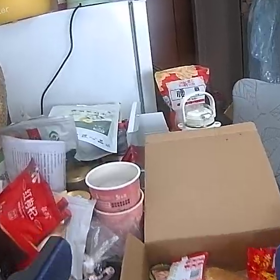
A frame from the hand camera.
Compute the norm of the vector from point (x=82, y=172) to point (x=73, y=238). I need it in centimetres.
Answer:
18.6cm
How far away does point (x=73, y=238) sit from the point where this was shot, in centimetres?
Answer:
46.6cm
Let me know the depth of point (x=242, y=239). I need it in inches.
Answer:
17.5in
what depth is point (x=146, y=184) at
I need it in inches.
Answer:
21.4in
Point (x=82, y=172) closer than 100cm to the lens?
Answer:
yes
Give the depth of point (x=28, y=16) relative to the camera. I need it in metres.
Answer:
0.893m
